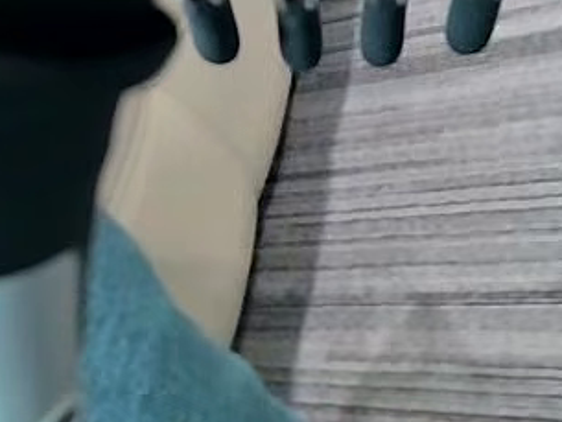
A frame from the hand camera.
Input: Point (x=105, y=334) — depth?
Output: 15.8 centimeters
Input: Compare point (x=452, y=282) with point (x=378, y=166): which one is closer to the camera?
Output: point (x=452, y=282)
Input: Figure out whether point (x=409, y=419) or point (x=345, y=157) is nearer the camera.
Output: point (x=409, y=419)
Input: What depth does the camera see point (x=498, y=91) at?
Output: 55.4 centimeters
